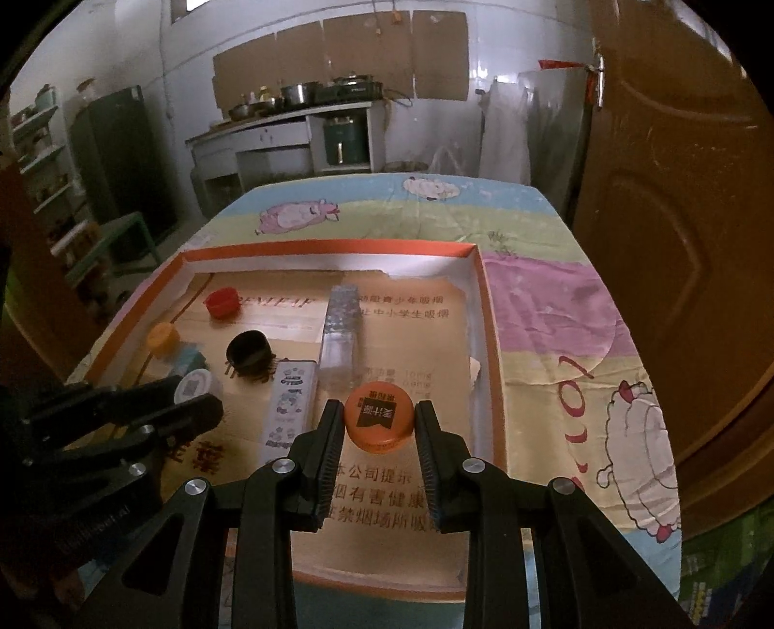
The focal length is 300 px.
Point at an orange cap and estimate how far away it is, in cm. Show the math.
Position in the image: (377, 411)
Edges: (379, 381), (379, 453)
Size in pixels = 453 − 381 = 72 px
Physical size ≈ 3.0 cm
Distance from the camera = focal length × physical size / size in pixels = 300 × 3.0 / 72 = 12.5 cm
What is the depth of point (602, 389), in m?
0.158
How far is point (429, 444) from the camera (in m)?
0.092
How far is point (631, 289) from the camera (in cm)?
48.3
